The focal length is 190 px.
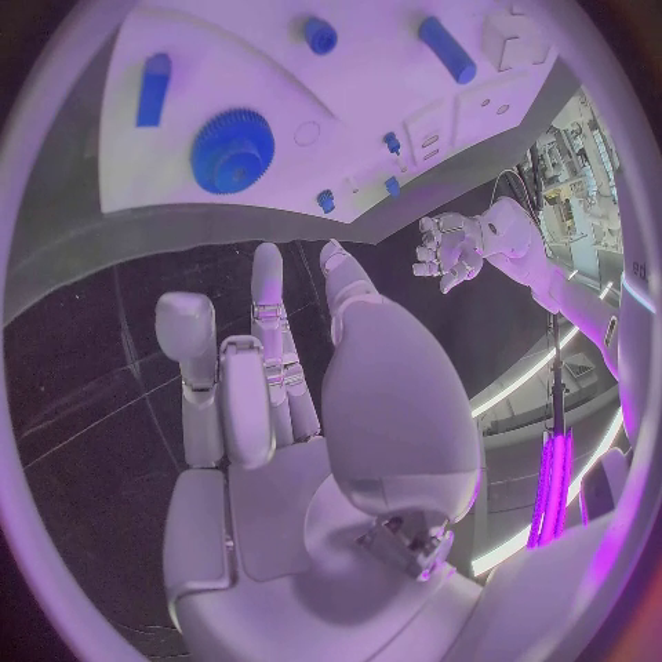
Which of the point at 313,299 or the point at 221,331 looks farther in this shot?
the point at 313,299

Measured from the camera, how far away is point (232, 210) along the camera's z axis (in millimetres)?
164

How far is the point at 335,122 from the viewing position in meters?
0.118

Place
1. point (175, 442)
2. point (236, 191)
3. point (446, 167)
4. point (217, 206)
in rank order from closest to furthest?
point (236, 191), point (217, 206), point (446, 167), point (175, 442)

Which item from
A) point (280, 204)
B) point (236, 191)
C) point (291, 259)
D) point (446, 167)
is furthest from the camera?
point (291, 259)

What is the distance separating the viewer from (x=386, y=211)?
1.331 ft

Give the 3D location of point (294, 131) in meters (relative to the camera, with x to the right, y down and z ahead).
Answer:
(-0.024, -0.125, 0.112)

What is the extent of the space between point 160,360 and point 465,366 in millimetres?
1524

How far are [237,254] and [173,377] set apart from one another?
0.441 metres

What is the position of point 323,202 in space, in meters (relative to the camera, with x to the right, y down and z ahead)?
(-0.002, -0.133, 0.219)

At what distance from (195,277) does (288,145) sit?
1.942ft

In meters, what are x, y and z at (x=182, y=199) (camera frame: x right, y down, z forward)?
(-0.115, -0.085, 0.110)

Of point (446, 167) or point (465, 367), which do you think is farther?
point (465, 367)

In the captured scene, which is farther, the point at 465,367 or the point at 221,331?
the point at 465,367

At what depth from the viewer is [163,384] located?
453 mm

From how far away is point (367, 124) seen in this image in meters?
0.131

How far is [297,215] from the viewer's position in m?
0.252

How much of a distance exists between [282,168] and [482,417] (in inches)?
116.61

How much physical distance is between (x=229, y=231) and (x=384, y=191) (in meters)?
0.264

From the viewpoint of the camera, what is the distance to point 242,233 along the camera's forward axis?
219mm

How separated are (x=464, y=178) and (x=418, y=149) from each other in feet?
1.060

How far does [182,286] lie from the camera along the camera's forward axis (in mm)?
501

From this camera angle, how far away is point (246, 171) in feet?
0.338
